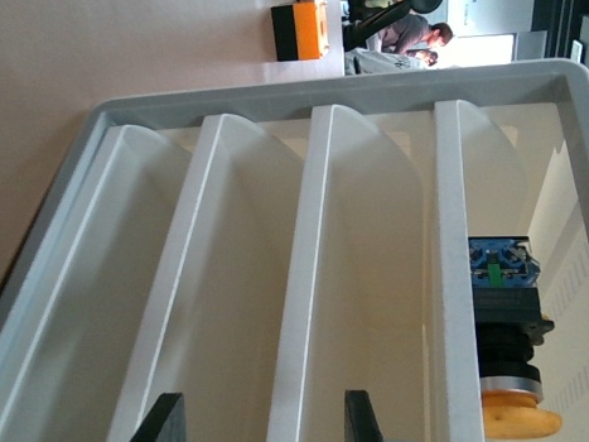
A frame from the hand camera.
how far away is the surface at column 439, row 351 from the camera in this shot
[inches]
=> 7.4 in
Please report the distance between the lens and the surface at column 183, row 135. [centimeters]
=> 30.2 cm
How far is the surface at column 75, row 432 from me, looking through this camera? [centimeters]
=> 23.8 cm
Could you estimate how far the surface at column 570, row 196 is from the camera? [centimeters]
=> 23.5 cm
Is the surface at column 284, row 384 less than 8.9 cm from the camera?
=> no
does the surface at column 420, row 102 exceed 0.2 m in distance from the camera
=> yes
